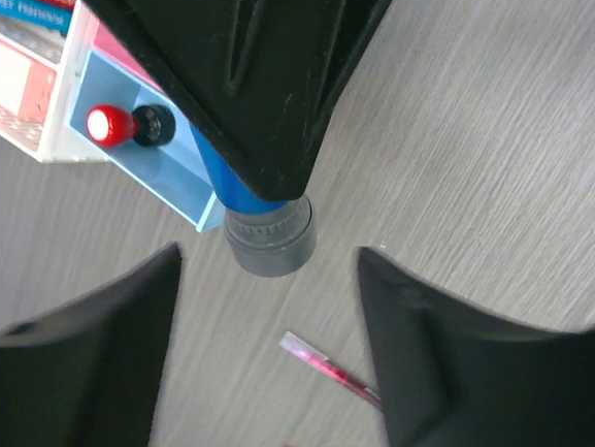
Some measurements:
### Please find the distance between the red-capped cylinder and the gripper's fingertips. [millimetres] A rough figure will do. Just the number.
241

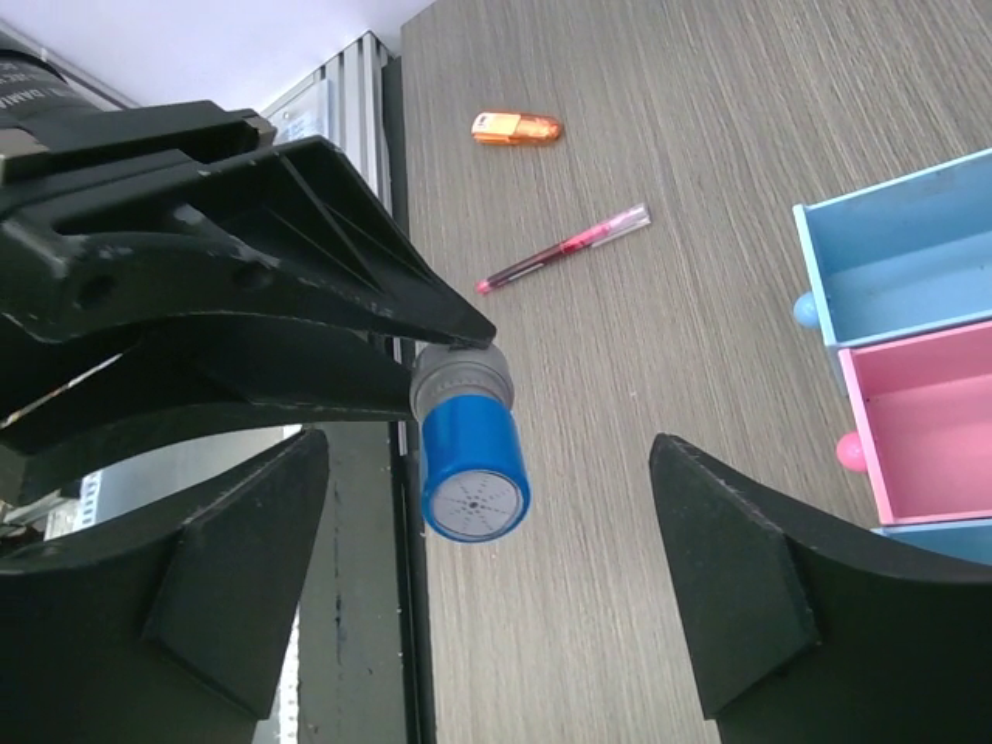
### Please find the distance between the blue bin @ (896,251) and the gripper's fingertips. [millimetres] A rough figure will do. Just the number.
281

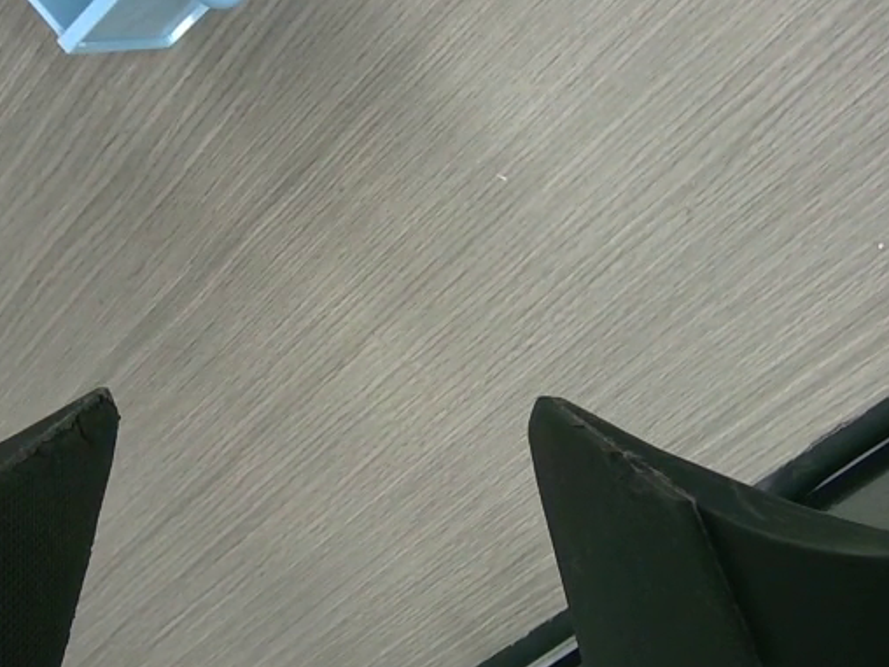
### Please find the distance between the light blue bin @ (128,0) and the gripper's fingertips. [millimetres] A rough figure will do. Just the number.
118

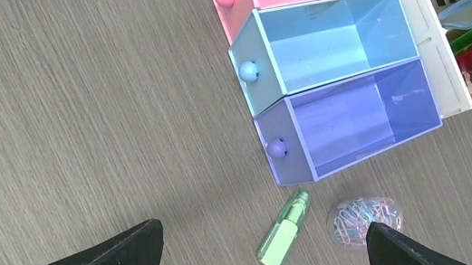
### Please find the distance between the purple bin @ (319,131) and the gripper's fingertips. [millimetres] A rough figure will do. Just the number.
252

